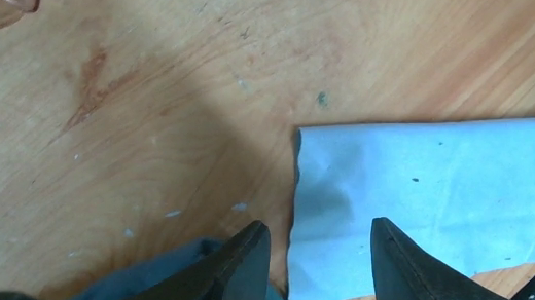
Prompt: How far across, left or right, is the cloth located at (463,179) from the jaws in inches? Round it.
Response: It's 2 inches to the right.

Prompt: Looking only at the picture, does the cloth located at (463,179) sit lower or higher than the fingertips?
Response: In the picture, the cloth located at (463,179) appears higher than the fingertips.

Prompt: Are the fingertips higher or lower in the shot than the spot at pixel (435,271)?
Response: The fingertips are higher in the shot.

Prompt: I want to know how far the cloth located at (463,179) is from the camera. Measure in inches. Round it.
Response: Roughly 7 inches from the viewpoint.

